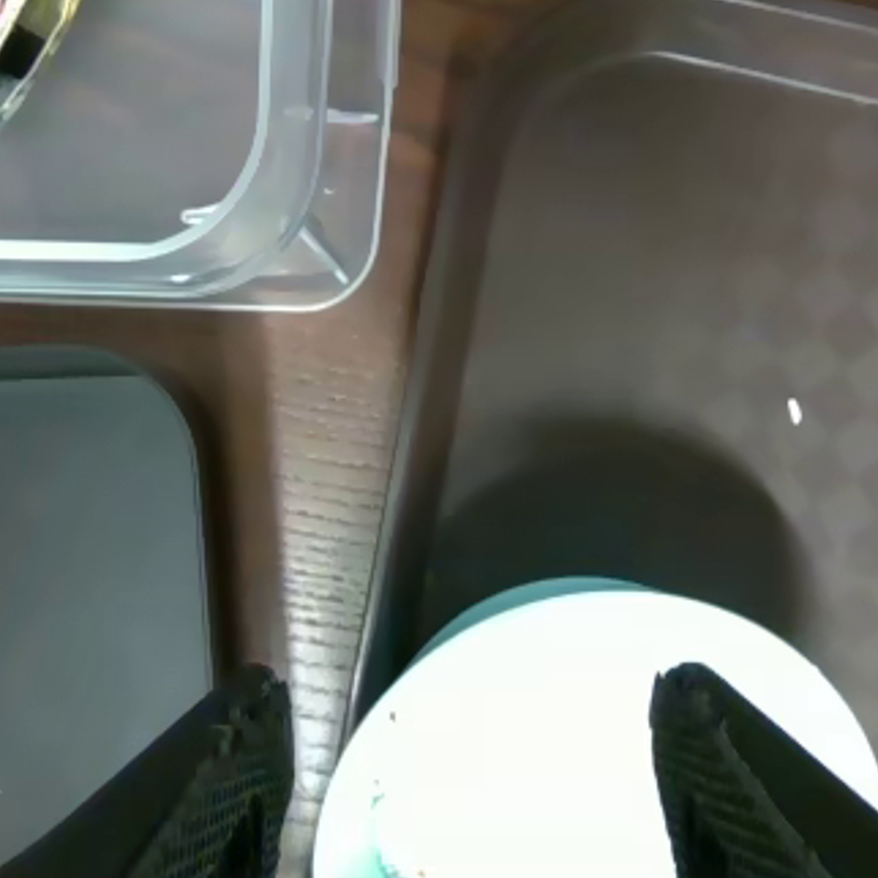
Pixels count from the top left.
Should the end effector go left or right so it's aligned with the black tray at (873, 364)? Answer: right
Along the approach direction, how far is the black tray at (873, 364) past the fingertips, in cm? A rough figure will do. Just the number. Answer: 13
